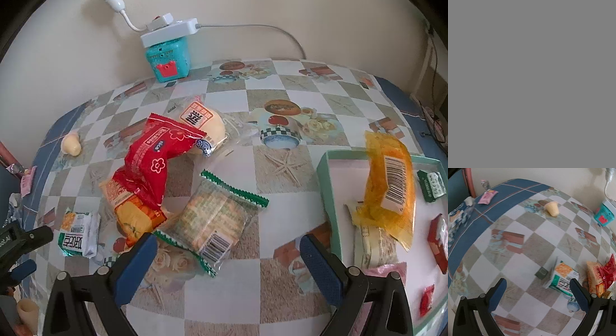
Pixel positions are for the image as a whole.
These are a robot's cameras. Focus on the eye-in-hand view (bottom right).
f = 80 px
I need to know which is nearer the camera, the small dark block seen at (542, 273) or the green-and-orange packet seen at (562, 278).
green-and-orange packet

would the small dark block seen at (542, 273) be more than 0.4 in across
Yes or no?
yes

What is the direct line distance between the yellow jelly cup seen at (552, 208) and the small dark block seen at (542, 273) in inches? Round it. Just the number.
7

